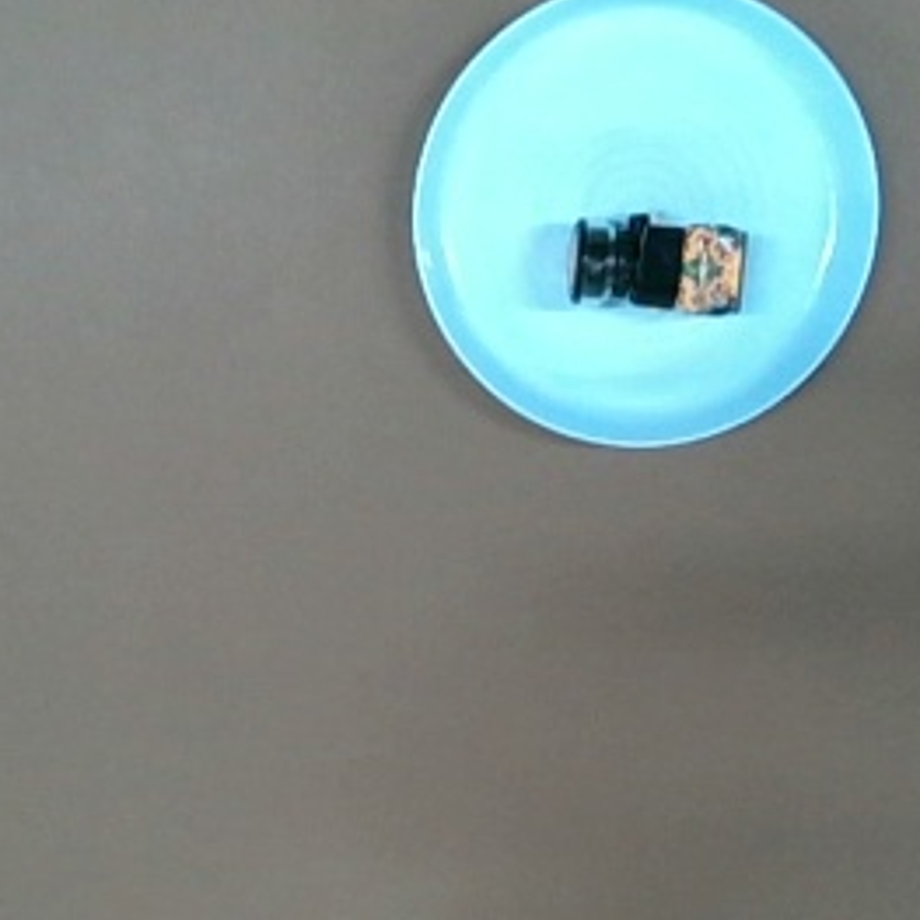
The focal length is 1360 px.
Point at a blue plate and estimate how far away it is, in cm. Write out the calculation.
Pixel: (666, 96)
Edge pixels: (480, 379), (814, 45)
Size in pixels = √((814 - 480)² + (379 - 45)²) = 472 px
Physical size ≈ 18.6 cm
Distance = focal length · physical size / size in pixels = 1360 · 18.6 / 472 = 53.6 cm
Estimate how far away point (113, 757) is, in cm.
61.9
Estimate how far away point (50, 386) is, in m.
0.59
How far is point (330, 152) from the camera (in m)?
0.56
